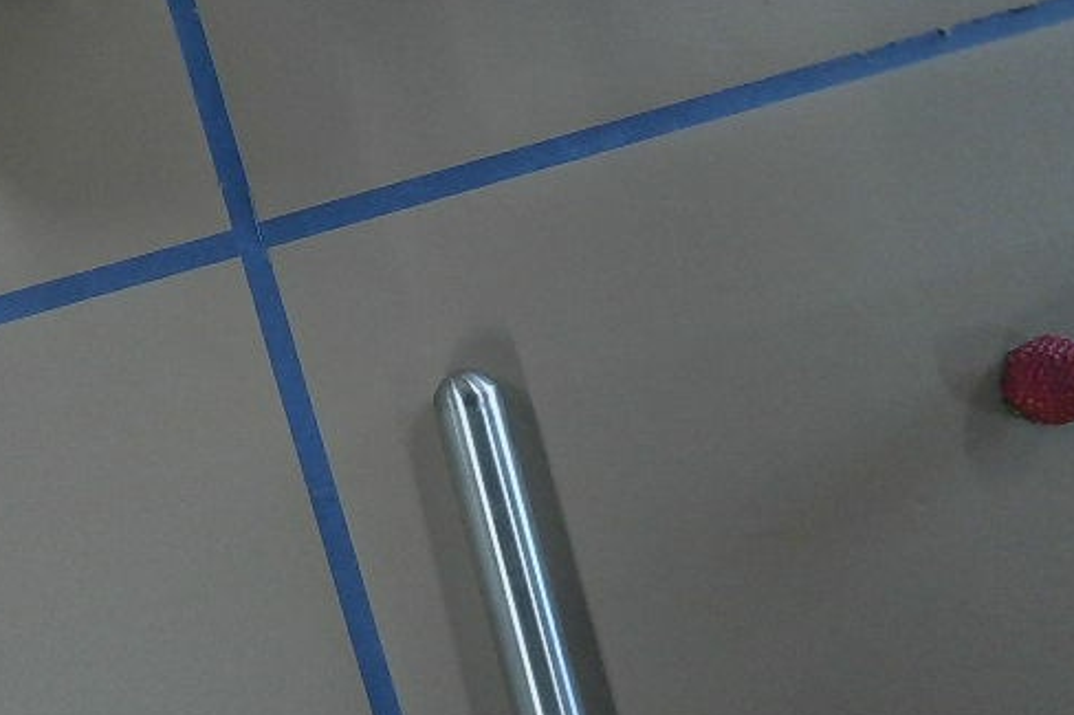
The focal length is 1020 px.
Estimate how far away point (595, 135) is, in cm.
36.9
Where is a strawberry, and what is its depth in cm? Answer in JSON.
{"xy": [1048, 372], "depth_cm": 35.3}
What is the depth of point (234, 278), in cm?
36.4
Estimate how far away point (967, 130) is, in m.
0.373
